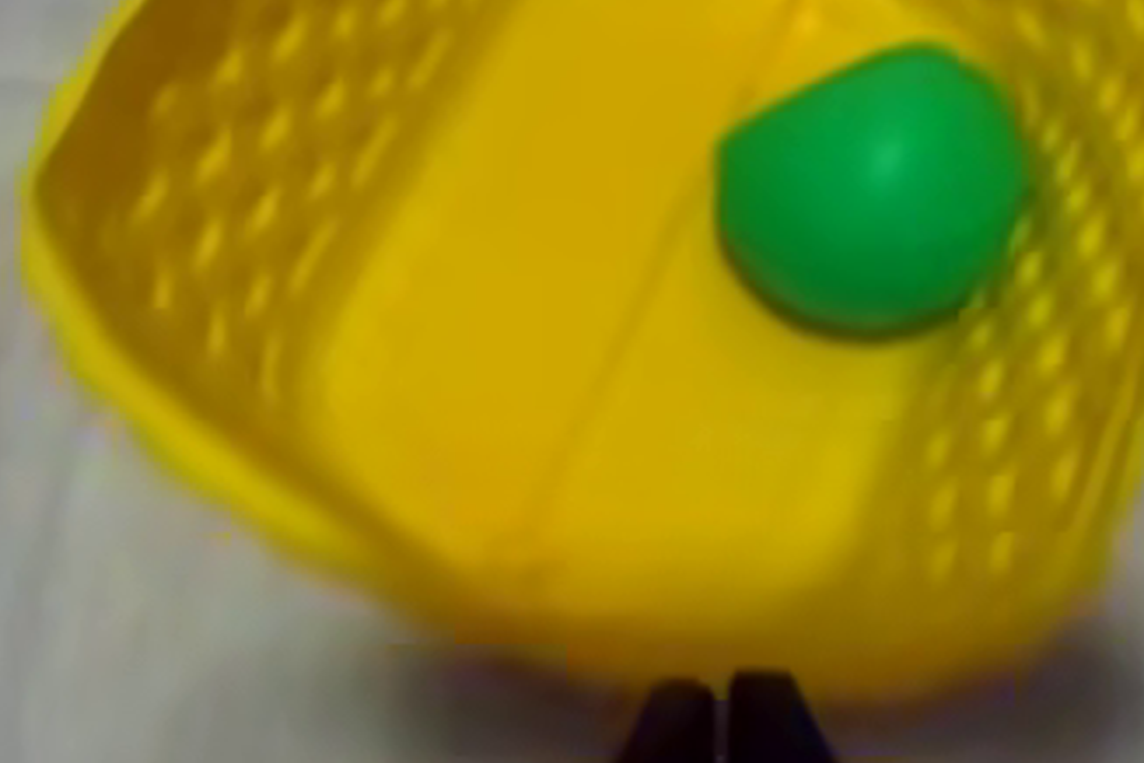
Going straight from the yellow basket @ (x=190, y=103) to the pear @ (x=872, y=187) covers 0.132 meters.
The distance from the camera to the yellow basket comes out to 0.231 meters.
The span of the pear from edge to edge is 0.066 meters.
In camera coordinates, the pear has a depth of 0.262 meters.
